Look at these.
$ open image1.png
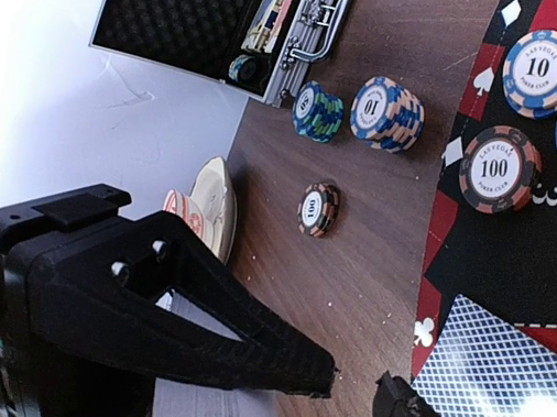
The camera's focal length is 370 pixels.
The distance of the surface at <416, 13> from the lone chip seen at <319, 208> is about 15.8 centimetres.
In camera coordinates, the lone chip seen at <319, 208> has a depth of 27.1 centimetres.
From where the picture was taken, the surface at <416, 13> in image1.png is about 22.4 centimetres away.
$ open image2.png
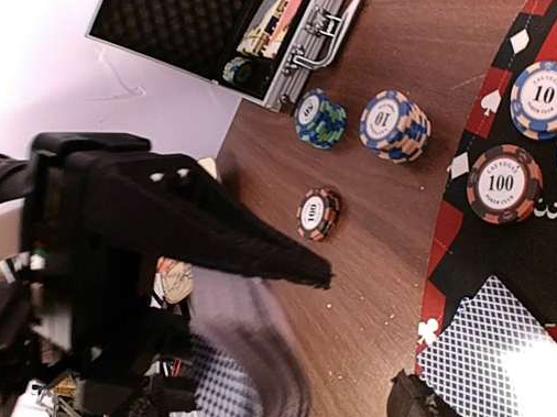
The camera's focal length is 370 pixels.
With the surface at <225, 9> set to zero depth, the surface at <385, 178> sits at -25.0 centimetres.
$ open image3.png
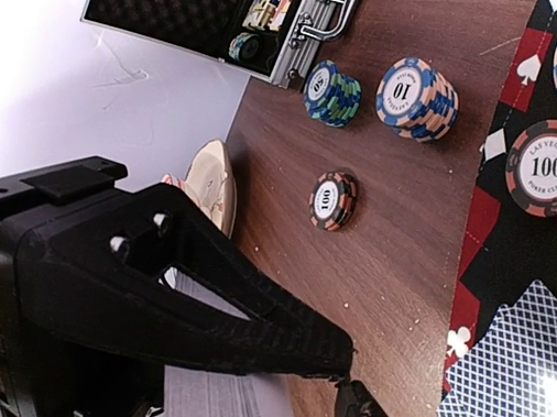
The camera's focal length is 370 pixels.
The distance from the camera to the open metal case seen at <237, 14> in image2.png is 50.7 centimetres.
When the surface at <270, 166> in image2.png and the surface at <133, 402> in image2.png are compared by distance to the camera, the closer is the surface at <133, 402> in image2.png.
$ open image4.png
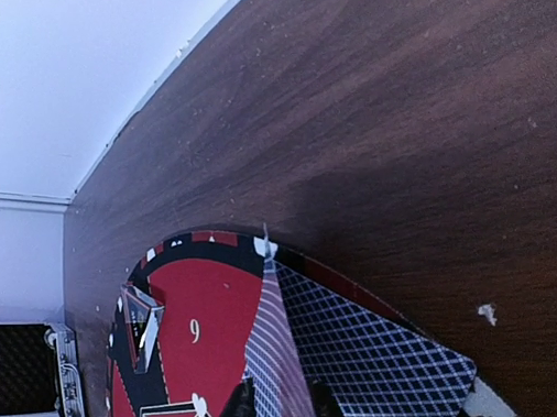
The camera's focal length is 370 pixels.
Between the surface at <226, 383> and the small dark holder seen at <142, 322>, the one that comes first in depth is the surface at <226, 383>.
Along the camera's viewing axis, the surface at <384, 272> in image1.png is 21.2 centimetres out.
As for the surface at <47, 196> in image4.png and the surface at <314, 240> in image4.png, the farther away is the surface at <47, 196> in image4.png.
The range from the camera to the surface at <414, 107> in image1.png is 20.2 centimetres.
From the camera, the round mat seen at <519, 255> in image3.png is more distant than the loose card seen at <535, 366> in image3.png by 2.0 centimetres.
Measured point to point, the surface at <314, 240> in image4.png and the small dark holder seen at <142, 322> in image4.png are 16.3 centimetres apart.
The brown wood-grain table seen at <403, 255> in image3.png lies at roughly 19.9 centimetres from the camera.
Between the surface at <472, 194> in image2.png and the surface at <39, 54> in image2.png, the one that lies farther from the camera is the surface at <39, 54> in image2.png.
